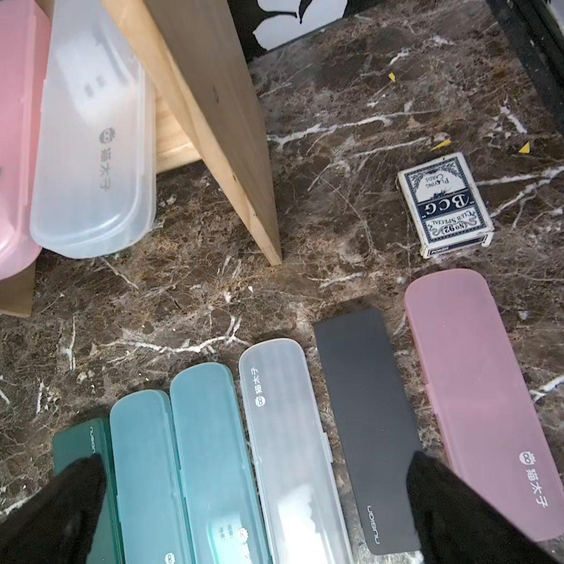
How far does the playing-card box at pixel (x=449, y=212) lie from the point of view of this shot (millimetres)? 329 millimetres
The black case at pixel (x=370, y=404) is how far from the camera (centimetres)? 31 centimetres
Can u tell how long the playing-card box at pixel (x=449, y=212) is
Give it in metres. 0.10 metres
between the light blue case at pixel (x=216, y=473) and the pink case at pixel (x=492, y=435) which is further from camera the light blue case
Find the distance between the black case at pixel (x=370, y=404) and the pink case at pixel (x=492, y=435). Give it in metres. 0.10 metres
